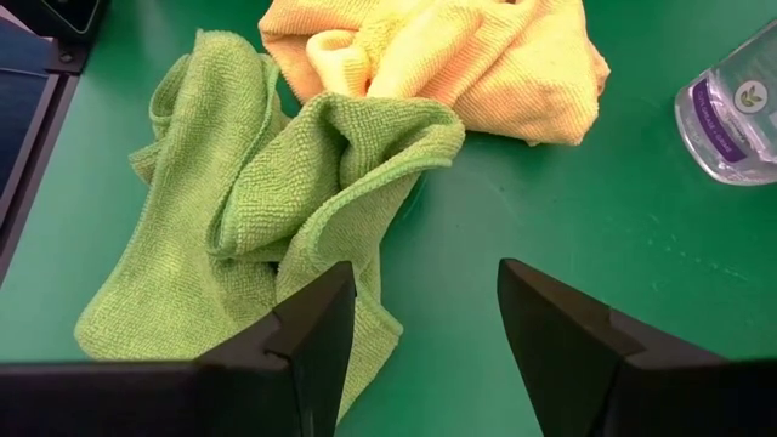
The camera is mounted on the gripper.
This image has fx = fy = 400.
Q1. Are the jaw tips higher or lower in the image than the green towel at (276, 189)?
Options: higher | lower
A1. lower

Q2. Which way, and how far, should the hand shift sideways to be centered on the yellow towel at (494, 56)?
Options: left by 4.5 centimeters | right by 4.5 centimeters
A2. right by 4.5 centimeters

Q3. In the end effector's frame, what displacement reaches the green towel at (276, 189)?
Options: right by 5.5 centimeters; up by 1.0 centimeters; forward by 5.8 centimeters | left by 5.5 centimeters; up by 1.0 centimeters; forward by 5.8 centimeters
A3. left by 5.5 centimeters; up by 1.0 centimeters; forward by 5.8 centimeters

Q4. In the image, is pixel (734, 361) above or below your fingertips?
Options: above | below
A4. below

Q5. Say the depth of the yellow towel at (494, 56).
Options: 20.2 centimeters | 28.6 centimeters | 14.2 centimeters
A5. 20.2 centimeters

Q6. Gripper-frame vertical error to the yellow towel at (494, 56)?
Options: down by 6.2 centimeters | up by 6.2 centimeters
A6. up by 6.2 centimeters

